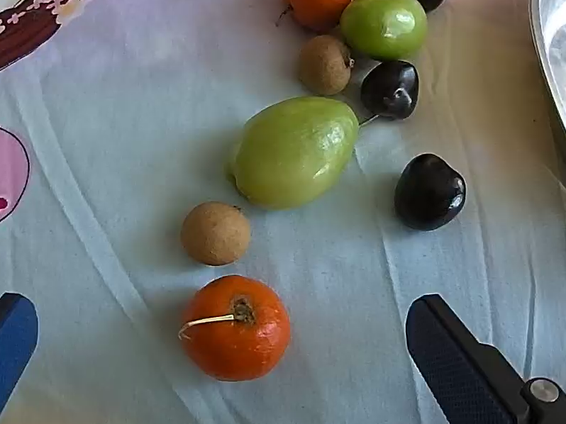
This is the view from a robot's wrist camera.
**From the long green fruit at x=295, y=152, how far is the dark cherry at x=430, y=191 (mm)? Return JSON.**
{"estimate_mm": 57}

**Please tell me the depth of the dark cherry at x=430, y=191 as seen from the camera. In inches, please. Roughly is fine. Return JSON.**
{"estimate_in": 6}

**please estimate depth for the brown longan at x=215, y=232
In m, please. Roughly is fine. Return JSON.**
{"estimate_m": 0.15}

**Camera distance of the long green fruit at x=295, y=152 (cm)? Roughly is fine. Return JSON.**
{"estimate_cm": 15}

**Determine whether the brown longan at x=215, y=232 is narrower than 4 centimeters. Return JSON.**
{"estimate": true}

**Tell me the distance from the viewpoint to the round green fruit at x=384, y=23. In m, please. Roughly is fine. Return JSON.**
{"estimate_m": 0.17}

